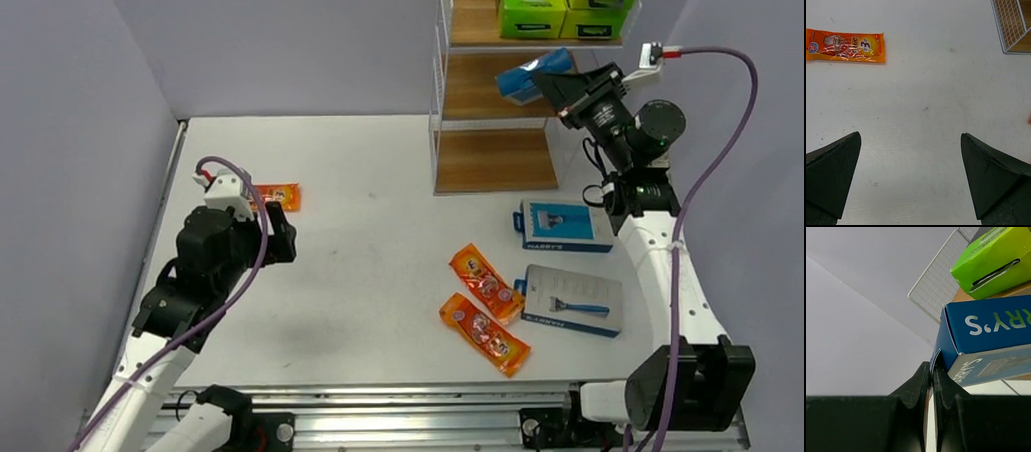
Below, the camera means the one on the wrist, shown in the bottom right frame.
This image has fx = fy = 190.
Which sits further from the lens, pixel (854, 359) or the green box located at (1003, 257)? Pixel (854, 359).
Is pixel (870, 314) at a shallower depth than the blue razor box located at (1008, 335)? No.
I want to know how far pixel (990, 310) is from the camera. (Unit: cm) 10.1cm.
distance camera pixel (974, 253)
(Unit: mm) 178mm.
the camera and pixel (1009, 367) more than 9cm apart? Yes.
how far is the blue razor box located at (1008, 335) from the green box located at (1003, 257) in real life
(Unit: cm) 9.8cm.
